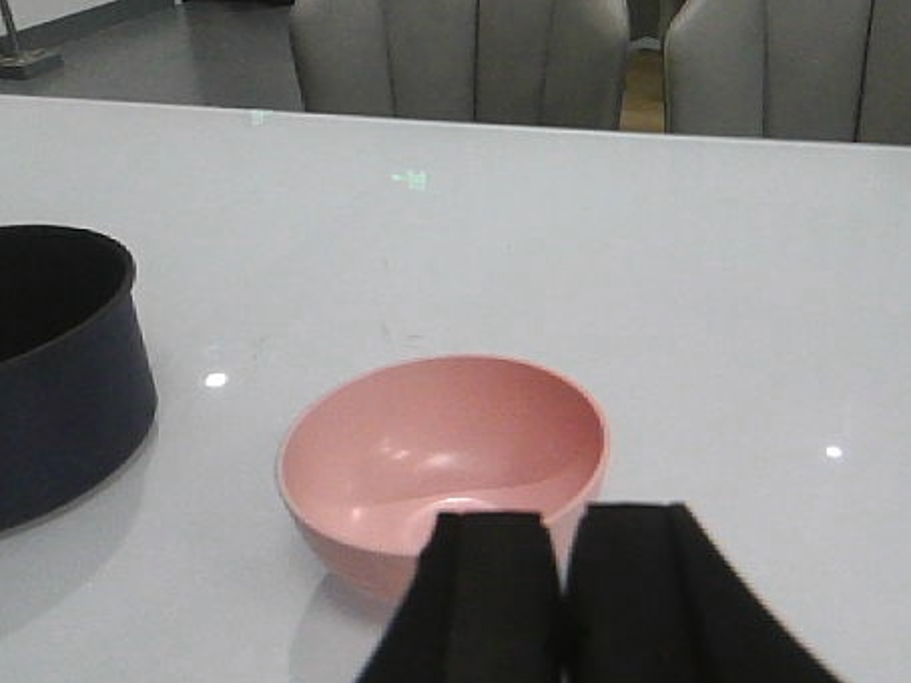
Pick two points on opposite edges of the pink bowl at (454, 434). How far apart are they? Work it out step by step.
Physical span: about 13.0 cm
Opposite edges: (288, 506), (607, 433)
Span in the image = sqrt((607 - 288)^2 + (506 - 433)^2) = 327 px
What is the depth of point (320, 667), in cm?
37.9
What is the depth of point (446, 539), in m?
0.10
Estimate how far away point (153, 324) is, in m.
0.62
